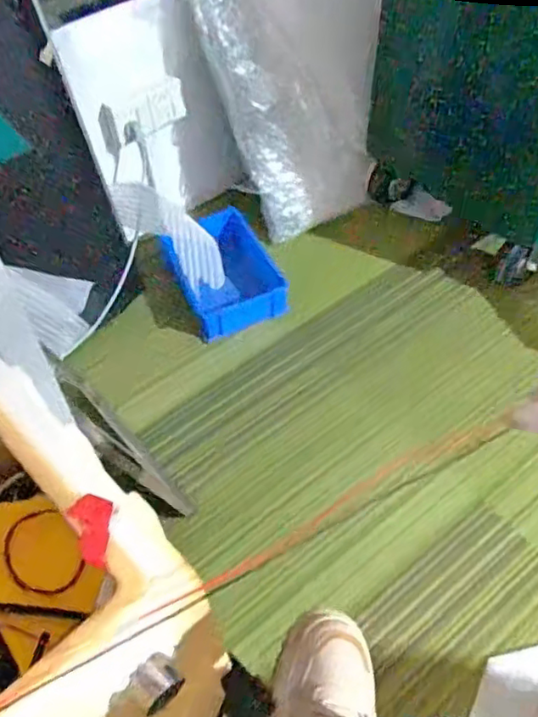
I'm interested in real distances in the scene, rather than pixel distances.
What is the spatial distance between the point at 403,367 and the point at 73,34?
0.872 m

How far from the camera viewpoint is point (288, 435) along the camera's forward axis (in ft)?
3.708

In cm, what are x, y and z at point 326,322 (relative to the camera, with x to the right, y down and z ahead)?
(12.1, -7.7, 132.4)

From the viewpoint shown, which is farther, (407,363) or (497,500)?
(407,363)

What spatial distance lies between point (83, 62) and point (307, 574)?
1.011 m

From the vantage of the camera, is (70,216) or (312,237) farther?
(312,237)

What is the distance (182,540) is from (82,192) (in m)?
0.705

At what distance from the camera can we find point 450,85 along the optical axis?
54.76 inches

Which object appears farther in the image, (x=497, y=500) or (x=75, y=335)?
(x=75, y=335)

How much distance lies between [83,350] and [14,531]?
0.754 m

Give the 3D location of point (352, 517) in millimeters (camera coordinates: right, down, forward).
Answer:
(138, 263, 1024)

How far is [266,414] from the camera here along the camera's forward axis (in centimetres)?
115.9

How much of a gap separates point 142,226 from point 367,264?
516 mm

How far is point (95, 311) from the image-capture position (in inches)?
49.40

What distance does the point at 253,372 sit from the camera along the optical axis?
1217 millimetres

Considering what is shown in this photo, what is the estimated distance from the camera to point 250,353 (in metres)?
1.248

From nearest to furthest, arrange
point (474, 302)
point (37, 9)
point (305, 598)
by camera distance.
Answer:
point (305, 598) → point (37, 9) → point (474, 302)

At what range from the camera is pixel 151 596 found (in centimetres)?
36.8

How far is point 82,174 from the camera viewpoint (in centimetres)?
122.9

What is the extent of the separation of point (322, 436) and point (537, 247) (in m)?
0.578

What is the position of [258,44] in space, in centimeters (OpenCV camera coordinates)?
(-2.3, -65.4, 132.8)

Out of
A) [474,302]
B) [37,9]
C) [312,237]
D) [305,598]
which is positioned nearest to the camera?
[305,598]

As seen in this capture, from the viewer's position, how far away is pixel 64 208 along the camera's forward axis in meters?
1.185
